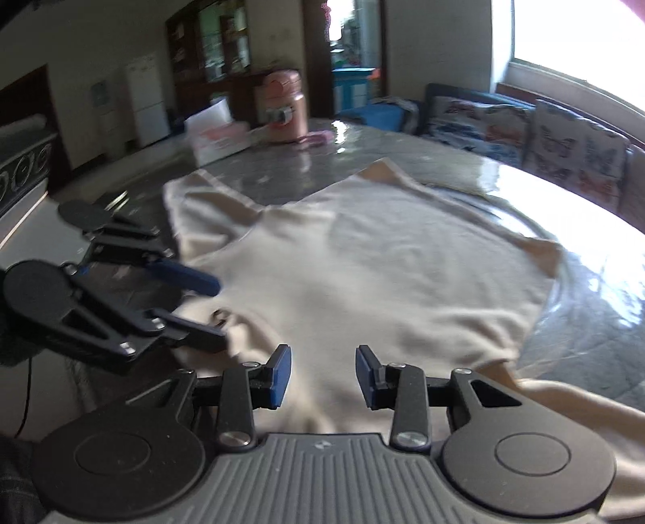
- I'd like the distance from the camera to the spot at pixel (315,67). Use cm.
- 224.2 cm.
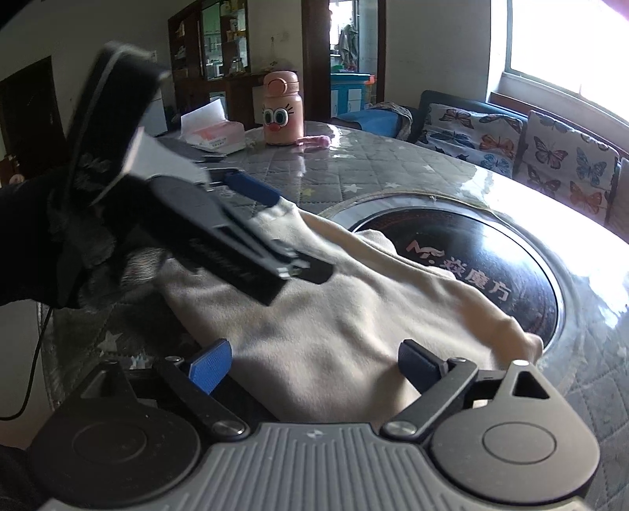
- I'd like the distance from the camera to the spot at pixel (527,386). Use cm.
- 7.0 cm.
